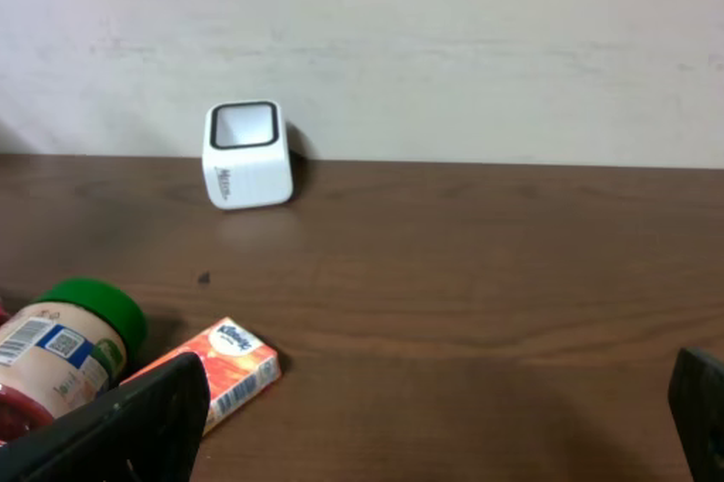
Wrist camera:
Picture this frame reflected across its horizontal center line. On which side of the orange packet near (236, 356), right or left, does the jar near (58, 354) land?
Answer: Left.
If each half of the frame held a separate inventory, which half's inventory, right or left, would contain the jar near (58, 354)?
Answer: Left.
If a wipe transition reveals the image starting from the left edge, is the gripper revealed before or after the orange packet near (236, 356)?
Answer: After.
